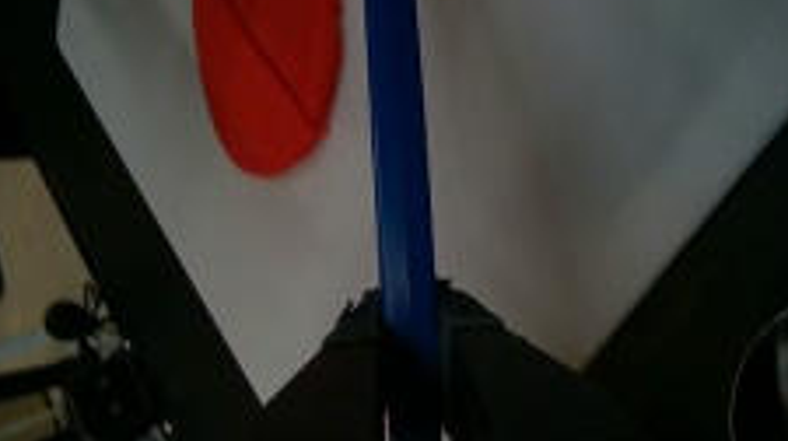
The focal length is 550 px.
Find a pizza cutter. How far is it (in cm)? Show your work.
Pixel: (394, 120)
Opposite edges: (372, 133), (424, 131)
Size in the image = √((424 - 372)² + (133 - 131)²) = 52 px
True size ≈ 1.2 cm
Depth = focal length × true size / size in the image = 550 × 1.2 / 52 = 12.7 cm
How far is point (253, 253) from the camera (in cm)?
29.9
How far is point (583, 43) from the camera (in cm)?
18.1
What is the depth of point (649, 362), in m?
0.181
